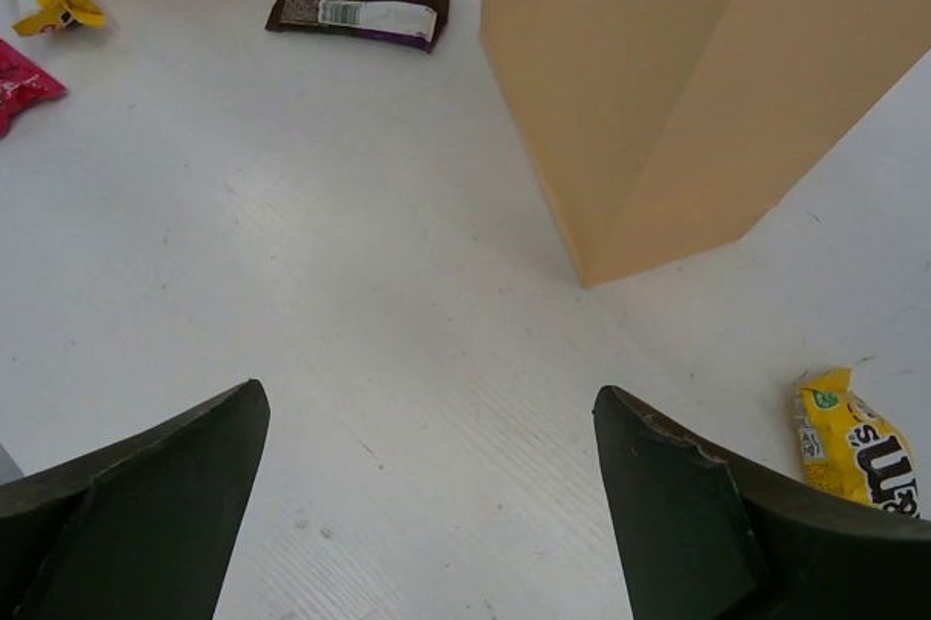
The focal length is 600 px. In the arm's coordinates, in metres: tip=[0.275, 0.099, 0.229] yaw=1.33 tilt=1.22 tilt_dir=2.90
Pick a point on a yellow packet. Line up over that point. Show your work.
Yellow packet: at (856, 455)
Spot straight below the gripper: (446, 478)
Gap right in the image ≈ 0.214 m
Gap up in the image ≈ 0.008 m
Image right, in the arm's axes = (cos(yaw), sin(yaw)) = (cos(1.33), sin(1.33)) = (0.238, 0.971)
Image up, in the arm's axes = (-sin(yaw), cos(yaw)) = (-0.971, 0.238)
Move = gap right × image right + gap up × image up = 0.214 × (0.238, 0.971) + 0.008 × (-0.971, 0.238) = (0.043, 0.210) m
Goal = tip + move = (0.275, 0.099) + (0.043, 0.210) = (0.318, 0.309) m
Length of the move = √(0.043² + 0.210²) = 0.214 m
Lined up to begin with (within 0.02 m)? 0.214 ≥ 0.02, so no
